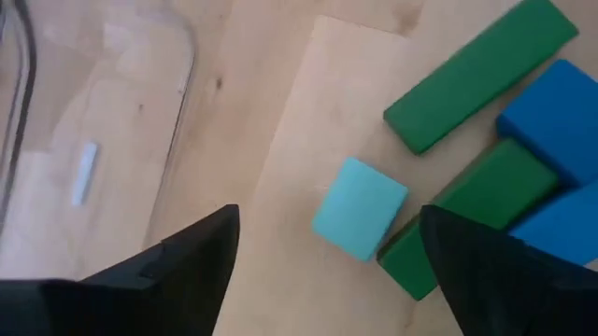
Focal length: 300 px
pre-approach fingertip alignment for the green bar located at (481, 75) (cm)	right by 6.3 / up by 5.1
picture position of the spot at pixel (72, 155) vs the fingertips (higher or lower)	higher
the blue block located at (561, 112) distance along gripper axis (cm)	1.6
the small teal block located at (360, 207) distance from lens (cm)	12.9
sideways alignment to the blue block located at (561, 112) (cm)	right by 8.6
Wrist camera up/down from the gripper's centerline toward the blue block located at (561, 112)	up
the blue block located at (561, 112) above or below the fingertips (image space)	above
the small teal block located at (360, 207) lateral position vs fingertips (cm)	right by 1.5
